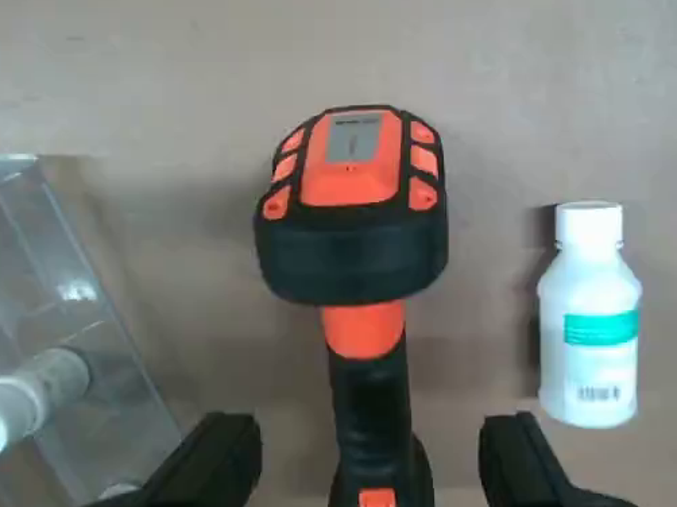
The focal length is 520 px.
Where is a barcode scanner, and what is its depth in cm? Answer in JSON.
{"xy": [351, 223], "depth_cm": 16.3}
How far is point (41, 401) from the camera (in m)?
0.239
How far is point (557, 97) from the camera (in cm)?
24.3
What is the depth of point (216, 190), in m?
0.252
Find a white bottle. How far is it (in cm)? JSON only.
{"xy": [591, 293], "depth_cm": 22.5}
